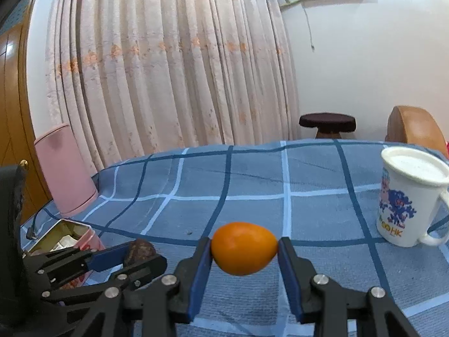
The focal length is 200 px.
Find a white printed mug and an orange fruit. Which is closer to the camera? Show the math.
White printed mug: at (410, 211), depth ≈ 14.9 cm
Orange fruit: at (241, 248), depth ≈ 10.8 cm
Compare the depths: 10.8 < 14.9
Answer: orange fruit
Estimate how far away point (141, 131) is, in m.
1.072
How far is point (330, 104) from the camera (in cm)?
210.0
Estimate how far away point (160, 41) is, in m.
0.927
